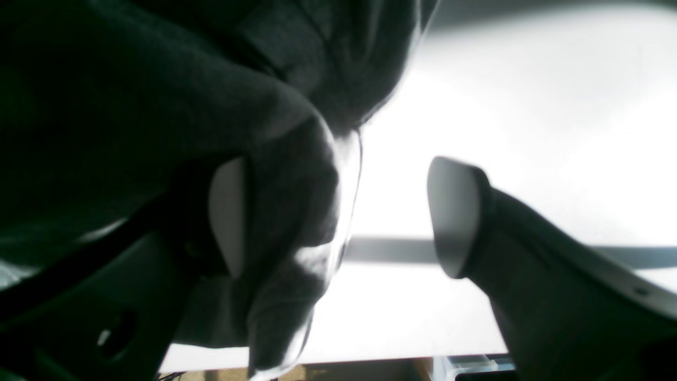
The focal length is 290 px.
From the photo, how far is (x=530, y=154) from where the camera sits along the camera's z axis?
185 millimetres
